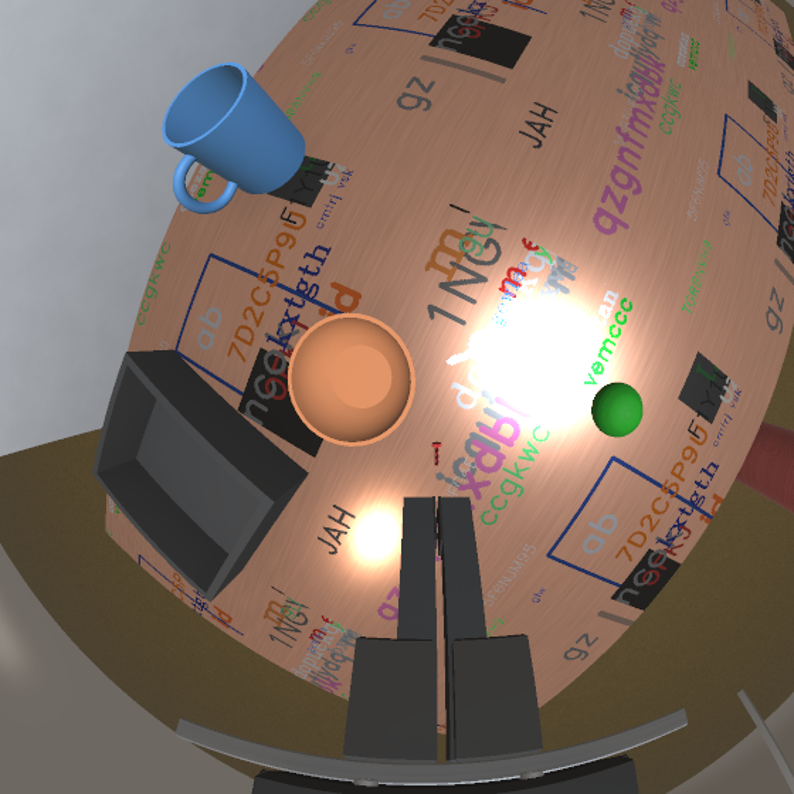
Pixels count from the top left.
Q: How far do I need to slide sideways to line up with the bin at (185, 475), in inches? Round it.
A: Left: 9 in.
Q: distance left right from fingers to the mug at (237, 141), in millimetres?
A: Left: 132 mm.
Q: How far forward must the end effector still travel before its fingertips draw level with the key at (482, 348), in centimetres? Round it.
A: About 14 cm.
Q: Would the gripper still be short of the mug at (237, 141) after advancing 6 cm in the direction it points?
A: Yes.
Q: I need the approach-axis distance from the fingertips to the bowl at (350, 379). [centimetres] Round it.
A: About 14 cm.
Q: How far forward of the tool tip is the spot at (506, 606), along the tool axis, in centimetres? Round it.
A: About 5 cm.
